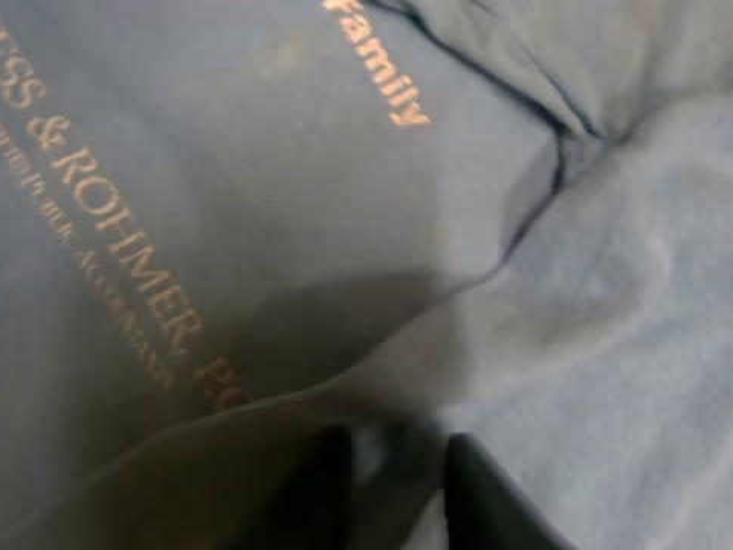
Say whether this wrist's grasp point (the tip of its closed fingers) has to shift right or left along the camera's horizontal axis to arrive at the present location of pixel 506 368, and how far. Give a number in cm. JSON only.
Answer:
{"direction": "right", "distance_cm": 2.4}

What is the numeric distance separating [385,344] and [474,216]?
33 mm

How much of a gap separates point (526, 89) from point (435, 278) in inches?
1.86

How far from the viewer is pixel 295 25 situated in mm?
100

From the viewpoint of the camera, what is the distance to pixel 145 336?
9.3 centimetres

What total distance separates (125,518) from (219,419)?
0.075ft

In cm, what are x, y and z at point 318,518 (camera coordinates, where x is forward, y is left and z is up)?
(6.3, 0.6, -3.1)

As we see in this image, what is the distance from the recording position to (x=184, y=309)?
0.311ft

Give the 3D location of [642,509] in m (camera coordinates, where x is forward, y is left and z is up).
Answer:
(0.108, -0.063, -0.054)

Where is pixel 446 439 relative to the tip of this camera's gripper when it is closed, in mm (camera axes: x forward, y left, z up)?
(3, -10, 1)

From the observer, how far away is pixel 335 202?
3.95 inches

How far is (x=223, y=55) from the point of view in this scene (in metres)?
0.098

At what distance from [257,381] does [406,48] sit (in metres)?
0.074

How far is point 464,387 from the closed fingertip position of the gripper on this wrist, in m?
0.018

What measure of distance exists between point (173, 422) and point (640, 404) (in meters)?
0.099

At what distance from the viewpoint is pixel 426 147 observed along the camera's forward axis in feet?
0.341

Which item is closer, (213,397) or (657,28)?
(213,397)

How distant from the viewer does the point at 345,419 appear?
0.095 m

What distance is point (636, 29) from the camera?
0.114 m

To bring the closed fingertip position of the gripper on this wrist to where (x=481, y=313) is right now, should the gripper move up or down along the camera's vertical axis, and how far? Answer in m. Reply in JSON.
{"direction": "up", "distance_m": 0.026}

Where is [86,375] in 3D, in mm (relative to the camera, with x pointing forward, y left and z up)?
(90, 49, -18)

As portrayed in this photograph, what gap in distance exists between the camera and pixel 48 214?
0.301ft

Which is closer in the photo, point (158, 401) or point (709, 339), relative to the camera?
point (158, 401)

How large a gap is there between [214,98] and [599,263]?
0.089m

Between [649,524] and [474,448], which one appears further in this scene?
[649,524]
